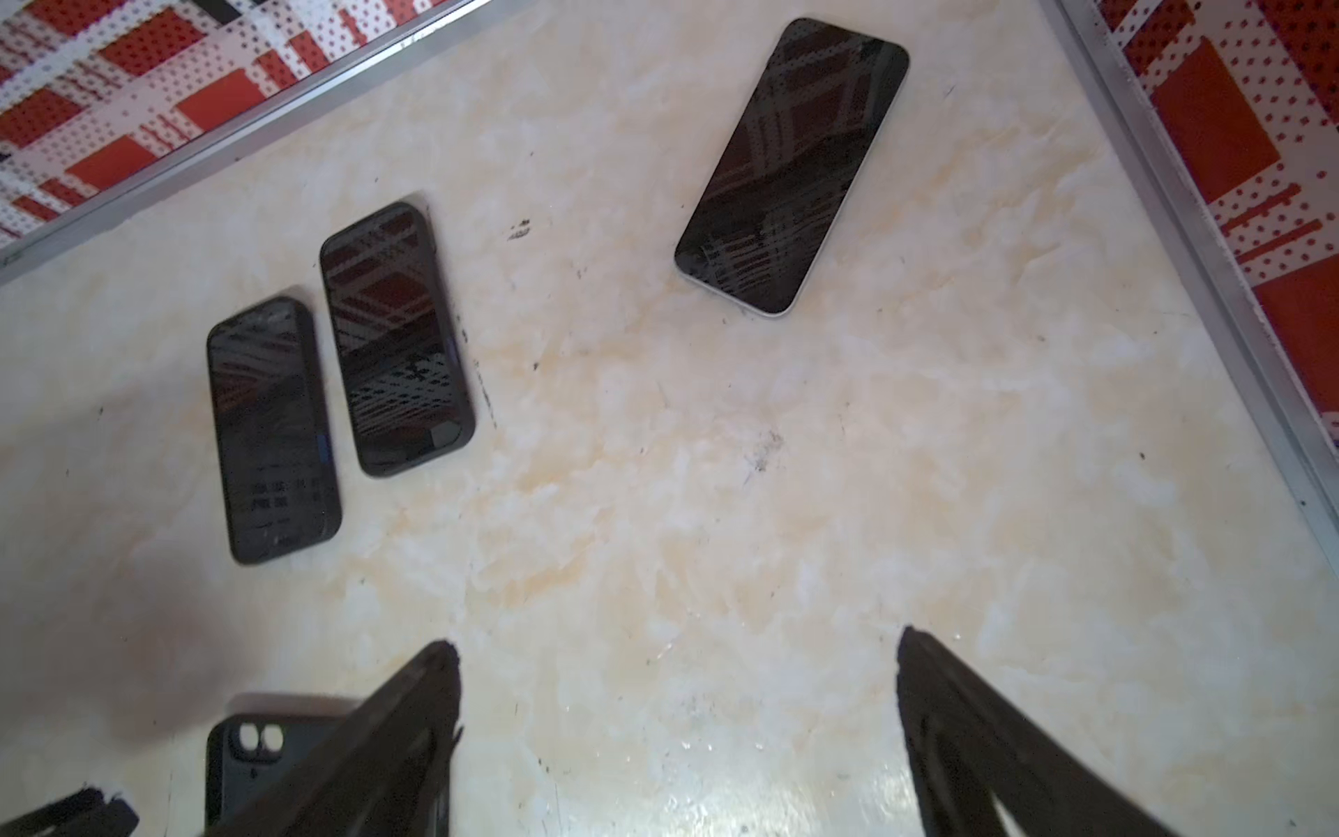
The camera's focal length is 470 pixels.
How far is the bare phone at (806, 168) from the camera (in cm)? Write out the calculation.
Actual size ≈ 7.0 cm
Edges: (732, 132), (849, 190)
Size in pixels = √((849 - 732)² + (190 - 132)²) = 131 px
Distance from the camera = focal length · actual size / size in pixels = 470 · 7.0 / 131 = 25.1 cm
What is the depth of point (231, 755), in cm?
27.5
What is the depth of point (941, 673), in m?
0.08
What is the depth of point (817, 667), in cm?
22.2
